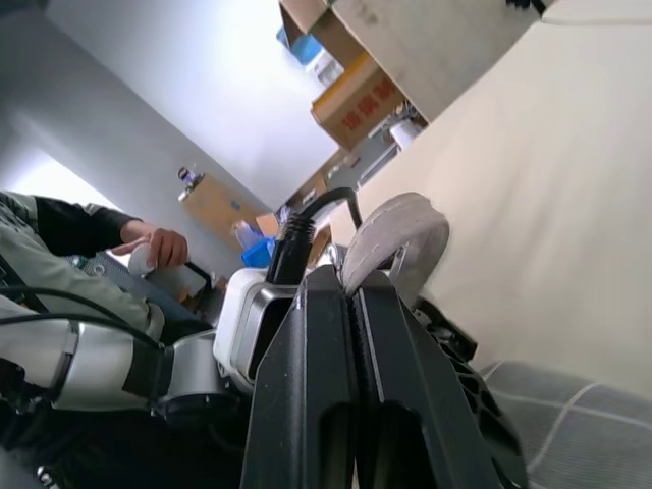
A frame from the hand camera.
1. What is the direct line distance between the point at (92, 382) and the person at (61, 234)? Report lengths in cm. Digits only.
69.5
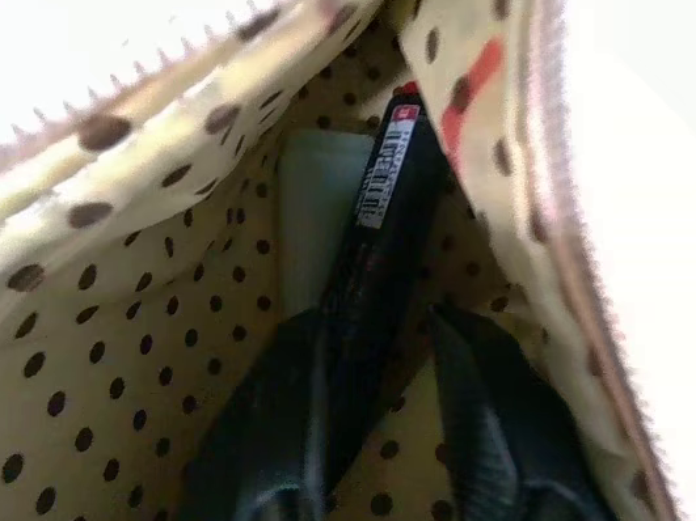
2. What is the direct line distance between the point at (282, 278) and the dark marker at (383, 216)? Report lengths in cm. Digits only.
3.0
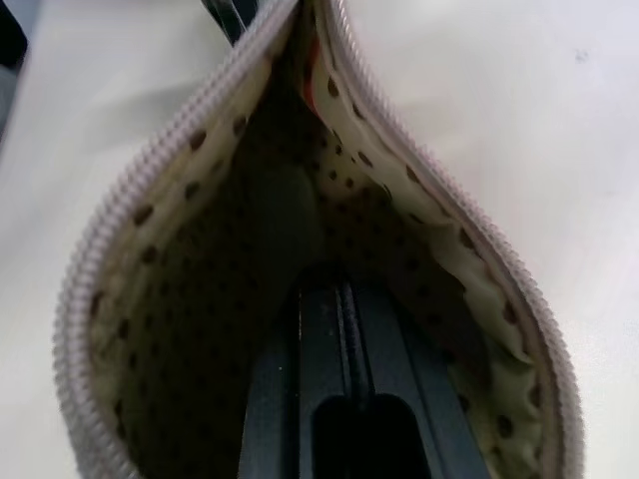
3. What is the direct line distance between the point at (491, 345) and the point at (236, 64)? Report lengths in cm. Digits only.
6.4
